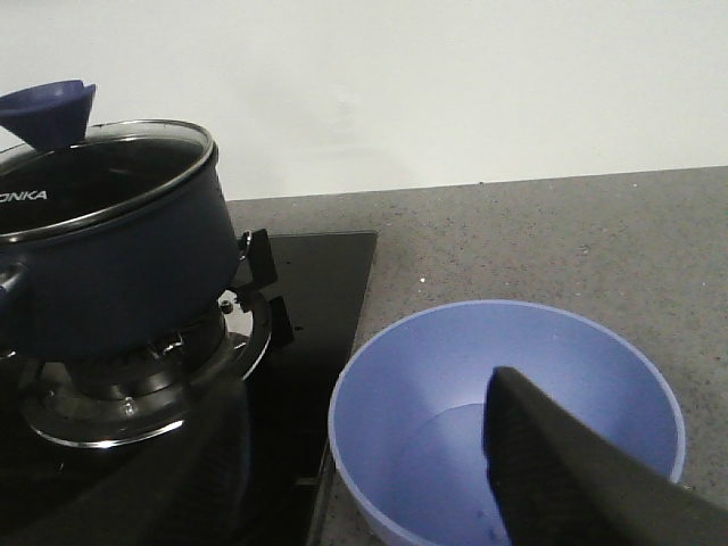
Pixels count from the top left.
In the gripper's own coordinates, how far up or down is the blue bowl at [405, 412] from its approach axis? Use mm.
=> It's 120 mm down in the gripper's frame.
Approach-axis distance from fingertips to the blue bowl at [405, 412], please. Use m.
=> Around 0.166 m forward.
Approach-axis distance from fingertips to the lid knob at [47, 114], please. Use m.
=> Around 0.236 m forward.
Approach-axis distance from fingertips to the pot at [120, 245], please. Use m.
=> Around 0.183 m forward.
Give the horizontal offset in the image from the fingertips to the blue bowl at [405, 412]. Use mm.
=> About 23 mm right.
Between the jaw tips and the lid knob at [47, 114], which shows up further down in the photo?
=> The jaw tips are further down in the photo.
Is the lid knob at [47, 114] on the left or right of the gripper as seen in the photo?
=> Easy: left.
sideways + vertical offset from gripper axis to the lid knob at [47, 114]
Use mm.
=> Go 182 mm left and 37 mm up.
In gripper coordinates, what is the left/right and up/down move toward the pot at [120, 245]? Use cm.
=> Move 12.9 cm left and 2.5 cm down.
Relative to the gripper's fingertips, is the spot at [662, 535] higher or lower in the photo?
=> The spot at [662, 535] is lower in the photo.
